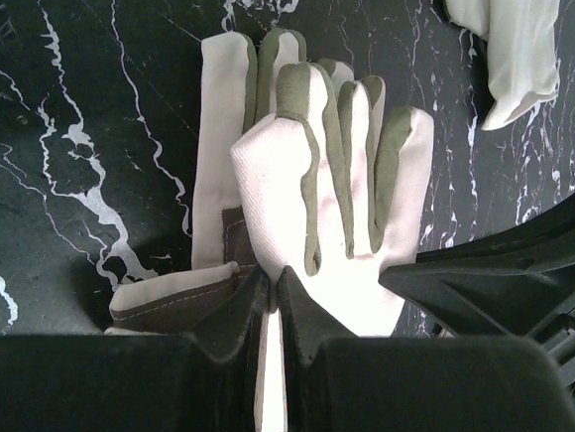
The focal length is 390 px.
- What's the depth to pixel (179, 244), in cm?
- 21.0 cm
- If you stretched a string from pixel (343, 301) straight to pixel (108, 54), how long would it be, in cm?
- 16.2 cm
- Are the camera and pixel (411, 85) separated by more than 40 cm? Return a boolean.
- false
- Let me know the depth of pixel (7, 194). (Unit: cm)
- 15.6 cm
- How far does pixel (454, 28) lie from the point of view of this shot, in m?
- 0.311 m
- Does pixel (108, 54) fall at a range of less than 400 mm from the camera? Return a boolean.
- true
